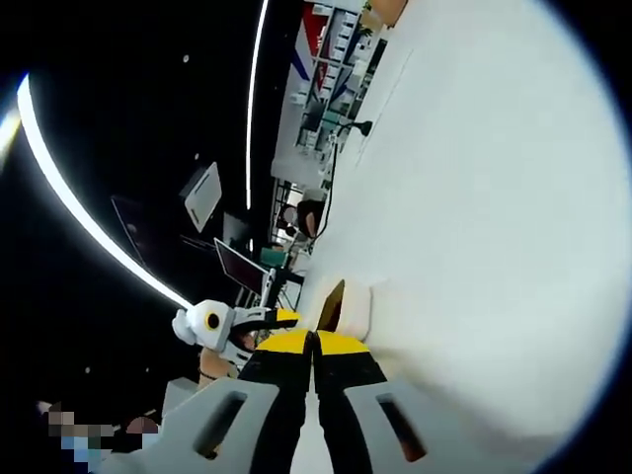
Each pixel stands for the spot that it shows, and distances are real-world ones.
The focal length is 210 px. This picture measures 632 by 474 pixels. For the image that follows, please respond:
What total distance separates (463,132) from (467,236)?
0.246 feet

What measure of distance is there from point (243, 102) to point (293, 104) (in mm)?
1785

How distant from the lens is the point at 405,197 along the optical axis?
174mm

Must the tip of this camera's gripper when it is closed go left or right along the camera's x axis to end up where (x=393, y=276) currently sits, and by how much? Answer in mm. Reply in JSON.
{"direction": "right", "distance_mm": 51}

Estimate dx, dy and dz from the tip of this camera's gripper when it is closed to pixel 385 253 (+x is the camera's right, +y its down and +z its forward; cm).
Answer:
(5.4, -4.0, 5.3)

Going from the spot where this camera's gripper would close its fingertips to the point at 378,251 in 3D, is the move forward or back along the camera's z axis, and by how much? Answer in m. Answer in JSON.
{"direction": "forward", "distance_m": 0.070}

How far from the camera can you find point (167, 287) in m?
2.553

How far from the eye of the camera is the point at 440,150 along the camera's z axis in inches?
5.02

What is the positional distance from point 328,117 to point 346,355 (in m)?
4.119

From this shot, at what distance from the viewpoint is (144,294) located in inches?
92.15

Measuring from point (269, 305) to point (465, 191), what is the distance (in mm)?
650

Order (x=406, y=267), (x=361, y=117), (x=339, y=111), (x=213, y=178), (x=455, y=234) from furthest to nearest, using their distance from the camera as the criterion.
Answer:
(x=339, y=111) → (x=213, y=178) → (x=361, y=117) → (x=406, y=267) → (x=455, y=234)

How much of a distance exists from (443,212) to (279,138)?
5999mm

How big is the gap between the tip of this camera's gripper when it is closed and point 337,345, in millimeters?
35

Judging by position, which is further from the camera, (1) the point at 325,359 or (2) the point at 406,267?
(2) the point at 406,267

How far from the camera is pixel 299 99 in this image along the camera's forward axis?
4.298 meters

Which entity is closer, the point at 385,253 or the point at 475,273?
the point at 475,273

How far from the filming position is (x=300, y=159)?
5513 mm

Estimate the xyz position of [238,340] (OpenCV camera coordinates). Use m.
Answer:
(-0.120, 0.167, 0.291)

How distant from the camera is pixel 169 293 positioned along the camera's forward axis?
8.627 ft

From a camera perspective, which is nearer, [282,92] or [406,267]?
[406,267]

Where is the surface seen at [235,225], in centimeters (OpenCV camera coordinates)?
(-75.8, -10.8, 193.5)

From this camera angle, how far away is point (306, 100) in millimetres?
4277

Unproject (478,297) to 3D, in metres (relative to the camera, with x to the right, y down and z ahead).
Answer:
(0.070, 0.026, 0.065)

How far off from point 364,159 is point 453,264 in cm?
37.3

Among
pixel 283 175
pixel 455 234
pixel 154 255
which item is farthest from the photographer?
pixel 283 175

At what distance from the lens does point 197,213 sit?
3.059 meters
